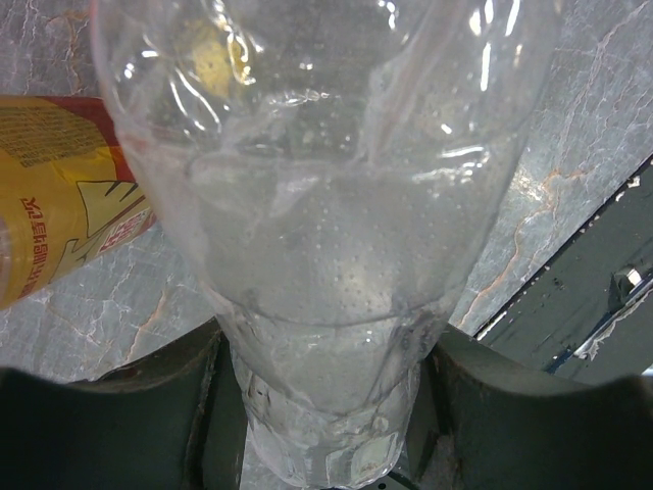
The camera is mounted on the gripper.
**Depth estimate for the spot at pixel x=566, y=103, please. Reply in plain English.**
The spot at pixel x=566, y=103 is at a depth of 24 cm.

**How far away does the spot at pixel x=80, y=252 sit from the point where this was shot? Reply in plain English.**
Seen from the camera, the spot at pixel x=80, y=252 lies at a depth of 14 cm.

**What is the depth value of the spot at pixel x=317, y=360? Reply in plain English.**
The estimated depth of the spot at pixel x=317, y=360 from the camera is 7 cm.

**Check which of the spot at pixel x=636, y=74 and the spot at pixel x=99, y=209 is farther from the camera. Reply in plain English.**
Of the spot at pixel x=636, y=74 and the spot at pixel x=99, y=209, the more distant from the viewpoint is the spot at pixel x=636, y=74.

